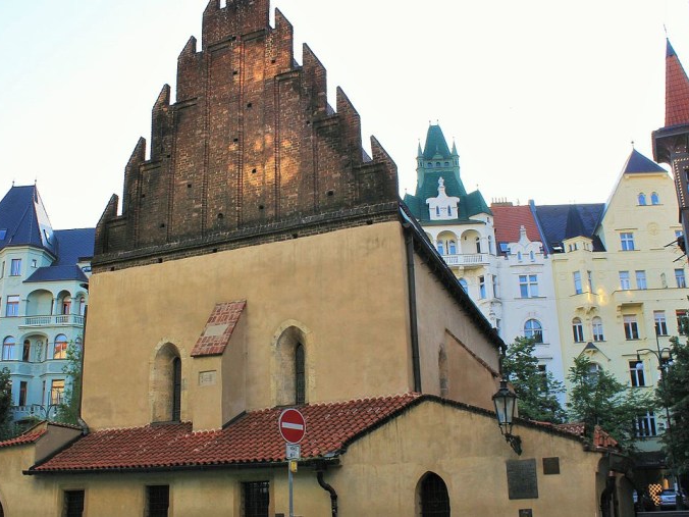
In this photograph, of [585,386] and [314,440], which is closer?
[314,440]

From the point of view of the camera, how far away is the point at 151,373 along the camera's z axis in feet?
65.2

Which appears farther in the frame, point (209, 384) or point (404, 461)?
point (209, 384)

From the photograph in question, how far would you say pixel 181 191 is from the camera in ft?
70.0

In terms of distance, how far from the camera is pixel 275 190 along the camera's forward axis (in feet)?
65.4

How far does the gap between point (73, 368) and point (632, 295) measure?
3894 centimetres

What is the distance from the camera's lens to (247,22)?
2212 cm

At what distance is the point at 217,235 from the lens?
20192 millimetres

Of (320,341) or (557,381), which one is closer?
(320,341)

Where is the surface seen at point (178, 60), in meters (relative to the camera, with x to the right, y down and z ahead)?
(-5.28, -6.30, 22.88)

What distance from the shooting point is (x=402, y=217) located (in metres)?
18.1

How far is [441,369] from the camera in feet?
68.8

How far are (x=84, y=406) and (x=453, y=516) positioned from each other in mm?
11680

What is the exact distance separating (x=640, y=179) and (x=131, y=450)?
48206mm

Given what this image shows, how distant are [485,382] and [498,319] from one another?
26.7m

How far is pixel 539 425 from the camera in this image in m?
13.6

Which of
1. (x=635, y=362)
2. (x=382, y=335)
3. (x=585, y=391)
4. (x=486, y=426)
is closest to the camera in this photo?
(x=486, y=426)

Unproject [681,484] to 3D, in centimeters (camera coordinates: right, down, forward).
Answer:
(1967, 1322, 4244)

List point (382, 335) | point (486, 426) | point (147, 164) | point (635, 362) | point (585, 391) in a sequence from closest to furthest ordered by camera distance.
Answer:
point (486, 426) < point (382, 335) < point (147, 164) < point (585, 391) < point (635, 362)

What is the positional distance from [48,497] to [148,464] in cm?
353

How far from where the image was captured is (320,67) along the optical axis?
20413 millimetres

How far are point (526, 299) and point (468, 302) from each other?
30393mm

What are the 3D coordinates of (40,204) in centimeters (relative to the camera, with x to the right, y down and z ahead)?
(-2237, -397, 5259)
